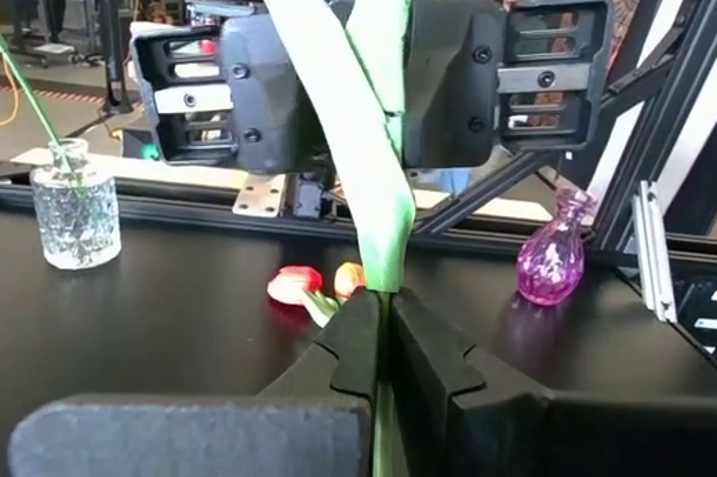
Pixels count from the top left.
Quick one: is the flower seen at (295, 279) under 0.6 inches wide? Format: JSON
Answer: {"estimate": false}
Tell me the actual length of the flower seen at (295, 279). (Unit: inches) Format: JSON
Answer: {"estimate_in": 2}
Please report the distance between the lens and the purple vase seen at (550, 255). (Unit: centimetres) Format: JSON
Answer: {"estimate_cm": 43}
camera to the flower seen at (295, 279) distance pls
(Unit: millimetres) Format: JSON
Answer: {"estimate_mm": 386}
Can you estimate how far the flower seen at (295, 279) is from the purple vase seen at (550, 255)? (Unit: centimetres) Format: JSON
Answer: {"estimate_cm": 24}
